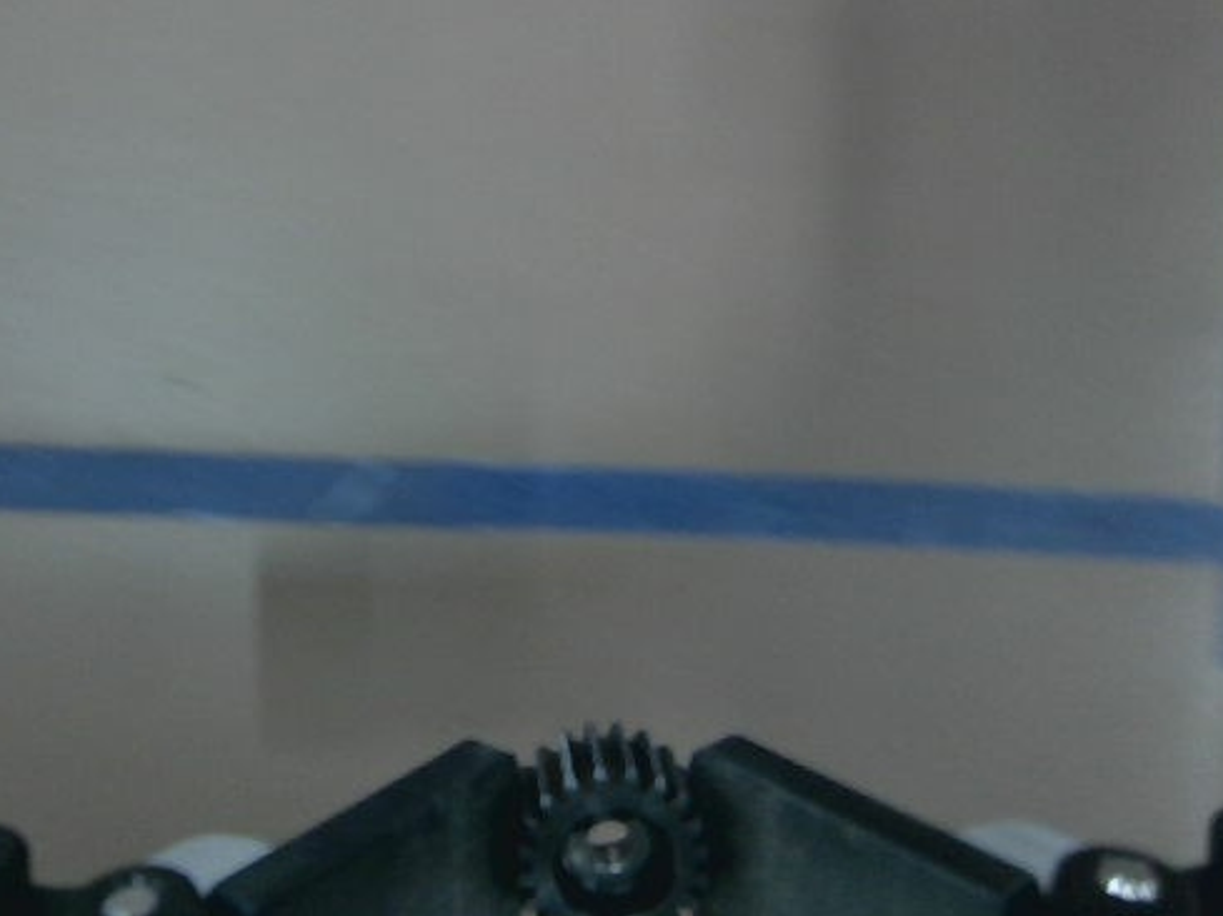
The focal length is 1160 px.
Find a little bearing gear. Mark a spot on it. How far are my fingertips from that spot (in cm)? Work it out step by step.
Where the fingertips would meet: pixel (589, 738), depth ≈ 16.0 cm
Little bearing gear: pixel (611, 837), depth ≈ 12.3 cm
Forward = object depth − fingertip depth = 12.3 − 16.0 = -3.7 cm
Right of the fingertips ≈ -0.1 cm
Down from the fingertips ≈ -0.3 cm
Straight-line distance = √(forward² + right² + down²) = √((-3.7)² + (-0.1)² + (-0.3)²) = 3.7 cm
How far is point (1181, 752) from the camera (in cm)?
18.9
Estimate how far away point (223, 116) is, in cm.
17.6
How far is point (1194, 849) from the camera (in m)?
0.19
